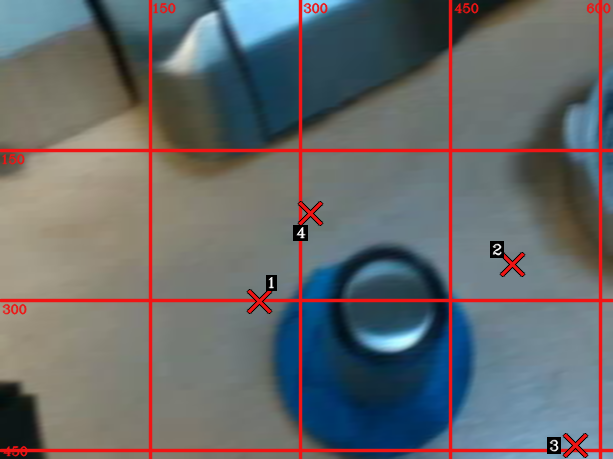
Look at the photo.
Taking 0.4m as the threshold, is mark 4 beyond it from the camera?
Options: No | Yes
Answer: No
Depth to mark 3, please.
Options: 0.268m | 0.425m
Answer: 0.268m
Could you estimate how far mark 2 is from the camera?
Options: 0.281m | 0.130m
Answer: 0.281m
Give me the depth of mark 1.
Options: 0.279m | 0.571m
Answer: 0.279m
